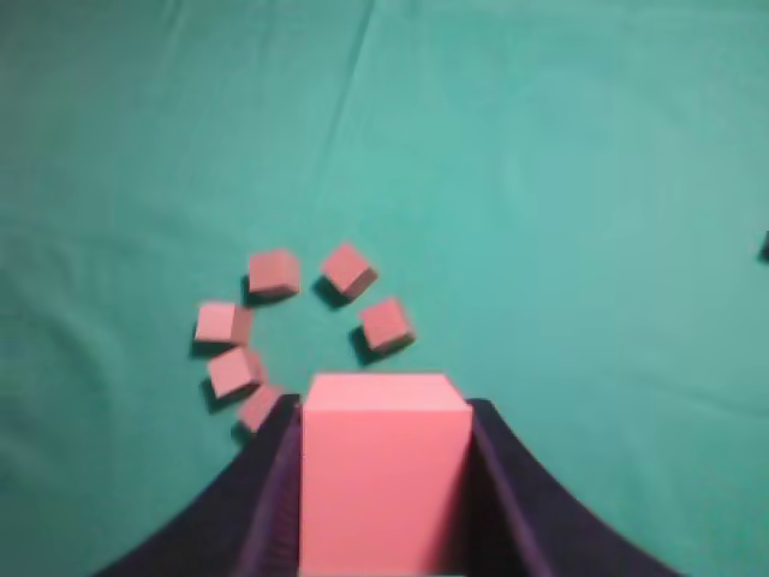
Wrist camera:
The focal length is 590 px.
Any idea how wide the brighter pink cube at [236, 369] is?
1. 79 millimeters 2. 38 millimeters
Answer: 2.
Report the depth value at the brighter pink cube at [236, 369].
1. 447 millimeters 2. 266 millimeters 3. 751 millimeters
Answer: 1.
